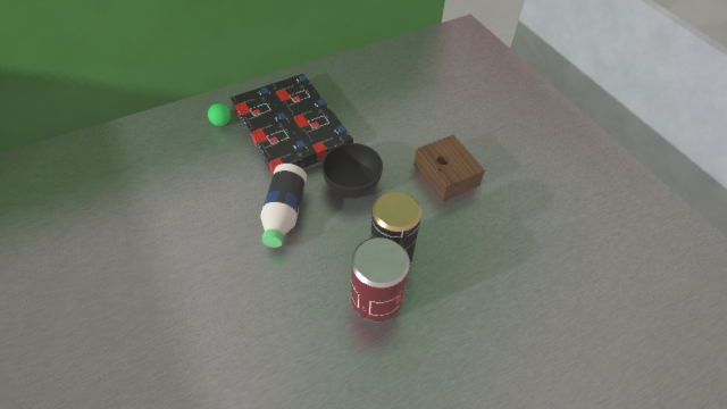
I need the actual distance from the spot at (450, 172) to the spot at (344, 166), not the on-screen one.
around 18.2cm

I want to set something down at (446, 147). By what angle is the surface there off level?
around 0 deg

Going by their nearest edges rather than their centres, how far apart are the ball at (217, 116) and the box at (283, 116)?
around 1.2cm

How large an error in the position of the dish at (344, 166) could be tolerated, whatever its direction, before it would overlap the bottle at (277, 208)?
around 2.6cm

